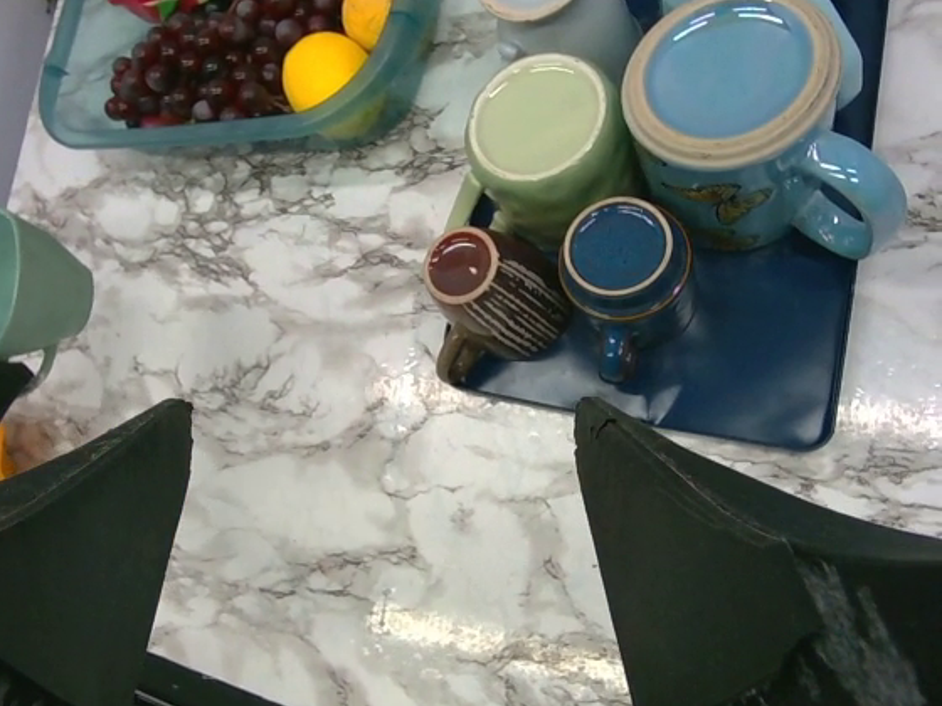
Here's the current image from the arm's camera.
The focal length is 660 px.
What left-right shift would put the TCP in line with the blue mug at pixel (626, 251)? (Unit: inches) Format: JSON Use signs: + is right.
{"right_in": 4.3}

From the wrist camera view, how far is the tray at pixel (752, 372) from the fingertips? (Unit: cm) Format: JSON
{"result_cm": 27.1}

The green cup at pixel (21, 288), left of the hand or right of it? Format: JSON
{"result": "left"}

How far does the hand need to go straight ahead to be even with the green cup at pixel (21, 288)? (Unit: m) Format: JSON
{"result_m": 0.183}

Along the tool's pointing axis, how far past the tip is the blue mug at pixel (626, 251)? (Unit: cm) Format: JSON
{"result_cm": 14.6}

